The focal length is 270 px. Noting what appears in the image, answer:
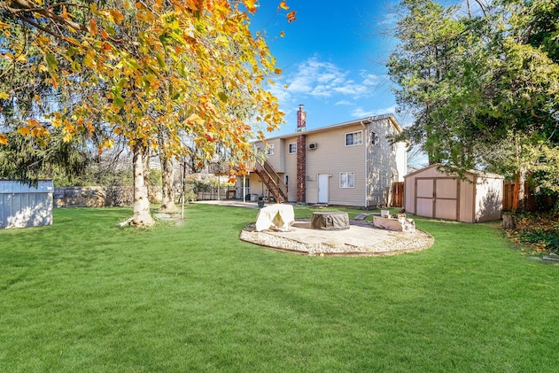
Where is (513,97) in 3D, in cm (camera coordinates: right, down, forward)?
(635, -240, 745)

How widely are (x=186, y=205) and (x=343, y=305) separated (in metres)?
17.0

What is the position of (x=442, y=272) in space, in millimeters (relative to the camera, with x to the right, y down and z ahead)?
(2953, 1556, 4962)

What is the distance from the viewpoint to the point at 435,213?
1272 cm

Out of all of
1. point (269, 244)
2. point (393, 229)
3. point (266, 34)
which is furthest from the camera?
point (393, 229)

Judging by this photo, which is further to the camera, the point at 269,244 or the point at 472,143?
the point at 472,143

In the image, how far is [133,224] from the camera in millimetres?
9654

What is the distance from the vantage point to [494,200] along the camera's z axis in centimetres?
1212

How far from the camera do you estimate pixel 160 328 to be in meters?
2.99

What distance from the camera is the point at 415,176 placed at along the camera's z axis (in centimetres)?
1369

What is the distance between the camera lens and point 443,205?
1244 centimetres

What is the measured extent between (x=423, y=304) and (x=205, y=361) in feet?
9.34

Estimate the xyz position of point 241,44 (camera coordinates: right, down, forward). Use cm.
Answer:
(-34, -126, 244)

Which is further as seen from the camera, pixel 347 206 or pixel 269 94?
pixel 347 206

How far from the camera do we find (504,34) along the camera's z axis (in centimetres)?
949

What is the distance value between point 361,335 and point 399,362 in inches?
19.1

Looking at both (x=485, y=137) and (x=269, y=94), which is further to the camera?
(x=485, y=137)

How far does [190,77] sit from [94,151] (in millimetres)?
8443

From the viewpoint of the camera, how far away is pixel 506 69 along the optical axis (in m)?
7.33

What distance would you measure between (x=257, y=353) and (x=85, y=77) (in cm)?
596

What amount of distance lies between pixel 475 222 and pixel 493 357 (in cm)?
1069

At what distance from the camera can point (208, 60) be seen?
2.22 meters

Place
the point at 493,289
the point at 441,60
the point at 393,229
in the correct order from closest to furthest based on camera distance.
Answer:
the point at 493,289 → the point at 393,229 → the point at 441,60
